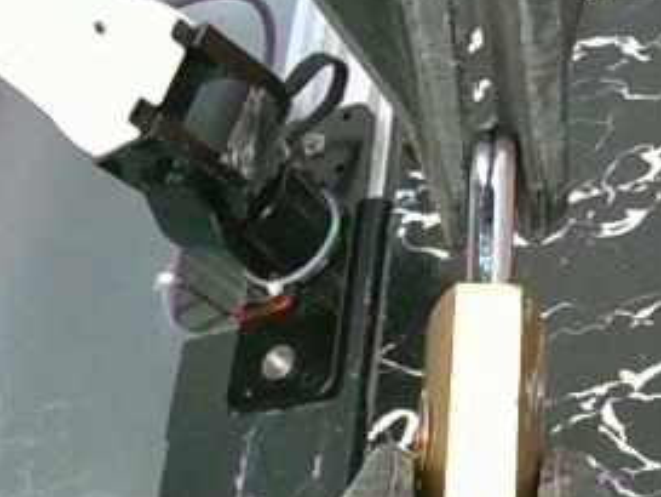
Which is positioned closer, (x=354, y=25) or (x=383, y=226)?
(x=354, y=25)

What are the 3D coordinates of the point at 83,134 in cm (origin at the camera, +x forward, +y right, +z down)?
(51.7, -10.9, -5.0)

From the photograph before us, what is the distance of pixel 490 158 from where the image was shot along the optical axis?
0.507 ft

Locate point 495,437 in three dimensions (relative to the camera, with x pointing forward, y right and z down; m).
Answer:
(0.127, 0.020, 0.023)

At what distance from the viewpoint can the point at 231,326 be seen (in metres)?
0.628

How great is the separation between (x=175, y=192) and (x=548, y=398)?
198mm

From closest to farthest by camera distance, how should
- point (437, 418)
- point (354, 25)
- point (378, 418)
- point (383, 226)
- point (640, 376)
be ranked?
point (437, 418) < point (354, 25) < point (640, 376) < point (378, 418) < point (383, 226)

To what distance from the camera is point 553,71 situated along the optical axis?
0.504 feet

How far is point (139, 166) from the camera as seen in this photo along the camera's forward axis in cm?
52.4

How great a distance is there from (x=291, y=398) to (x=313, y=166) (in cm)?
15.3

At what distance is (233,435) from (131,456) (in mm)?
71

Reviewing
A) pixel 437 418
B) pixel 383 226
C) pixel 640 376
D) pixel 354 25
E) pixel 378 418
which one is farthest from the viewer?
pixel 383 226

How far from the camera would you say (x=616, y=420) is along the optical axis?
45.4cm

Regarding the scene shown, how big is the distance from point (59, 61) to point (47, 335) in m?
0.273

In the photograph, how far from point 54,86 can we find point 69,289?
260mm

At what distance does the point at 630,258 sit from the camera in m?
0.496

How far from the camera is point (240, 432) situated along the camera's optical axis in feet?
1.896

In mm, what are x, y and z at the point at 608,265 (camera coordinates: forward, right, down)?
(501, 136, 8)

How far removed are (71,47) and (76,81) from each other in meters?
0.014

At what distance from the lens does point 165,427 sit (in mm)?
611

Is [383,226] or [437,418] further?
[383,226]

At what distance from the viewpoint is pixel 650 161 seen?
0.521 meters

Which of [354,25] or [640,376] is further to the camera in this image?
[640,376]
